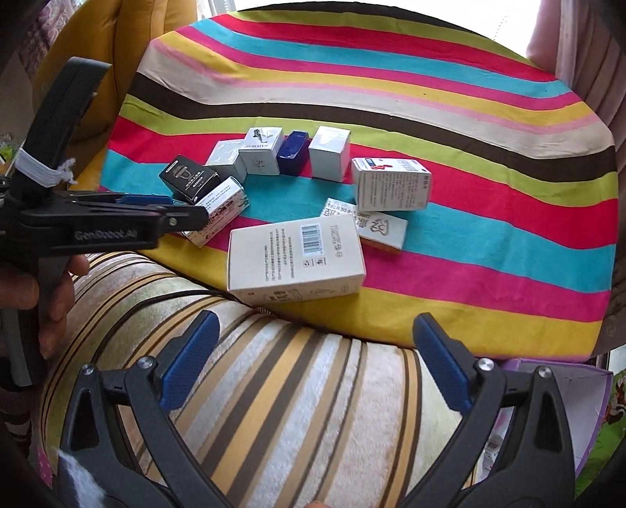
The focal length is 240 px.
distant one of pixel column 296, row 79, pixel column 402, row 342 ... pixel column 296, row 79
distant one of pixel column 356, row 313, pixel column 267, row 331 ... pixel column 356, row 313
distant one of pixel column 506, row 156, pixel column 323, row 84 ... pixel column 323, row 84
sensor-to-pixel column 294, row 340 distance (centimetres) ... 16.1
